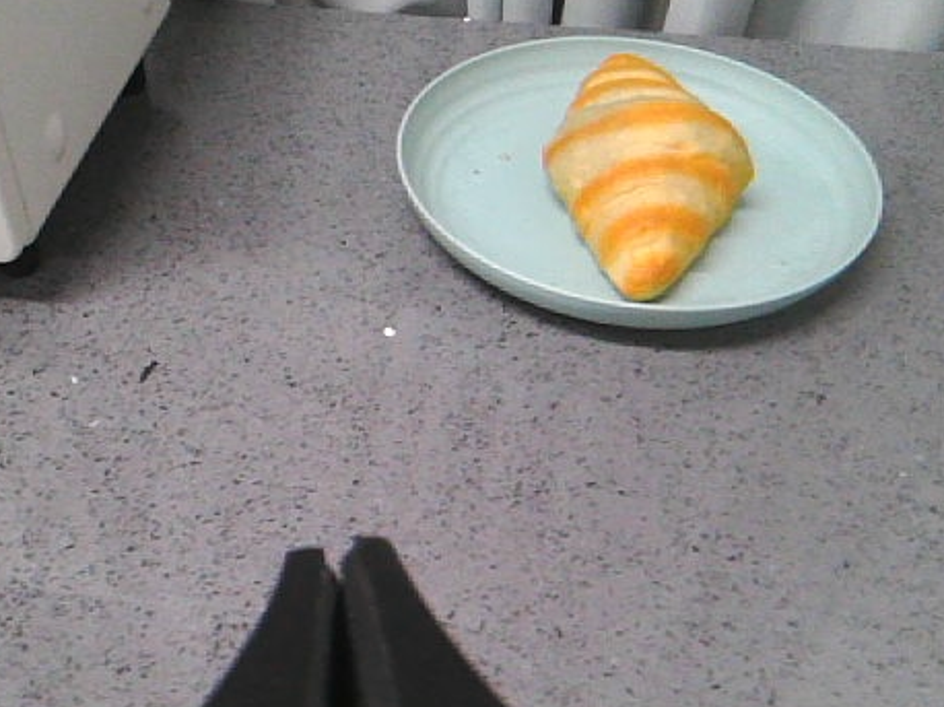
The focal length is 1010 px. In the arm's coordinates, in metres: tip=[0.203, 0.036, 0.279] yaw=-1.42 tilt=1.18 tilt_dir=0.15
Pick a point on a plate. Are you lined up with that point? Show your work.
Plate: pixel (475, 128)
Where the gripper would land if lowered straight down: below the image
Gap right in the image ≈ 0.069 m
Gap up in the image ≈ 0.365 m
Image right, in the arm's axes = (cos(yaw), sin(yaw)) = (cos(-1.42), sin(-1.42)) = (0.150, -0.989)
Image up, in the arm's axes = (-sin(yaw), cos(yaw)) = (0.989, 0.150)
Move = gap right × image right + gap up × image up = 0.069 × (0.150, -0.989) + 0.365 × (0.989, 0.150) = (0.371, -0.013) m
New position = tip + move = (0.203, 0.036) + (0.371, -0.013) = (0.574, 0.023) m
Length of the move = √(0.371² + (-0.013)²) = 0.371 m
Lined up (within 0.02 m)? 0.371 ≥ 0.02, so no
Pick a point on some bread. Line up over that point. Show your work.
Bread: pixel (650, 170)
Where the gripper would land if lowered straight down: below the image
Gap right in the image ≈ 0.126 m
Gap up in the image ≈ 0.277 m
Image right, in the arm's axes = (cos(yaw), sin(yaw)) = (cos(-1.42), sin(-1.42)) = (0.150, -0.989)
Image up, in the arm's axes = (-sin(yaw), cos(yaw)) = (0.989, 0.150)
Move = gap right × image right + gap up × image up = 0.126 × (0.150, -0.989) + 0.277 × (0.989, 0.150) = (0.293, -0.083) m
New position = tip + move = (0.203, 0.036) + (0.293, -0.083) = (0.496, -0.047) m
Length of the move = √(0.293² + (-0.083)²) = 0.305 m
Lined up before moving (within 0.02 m)? 0.305 ≥ 0.02, so no
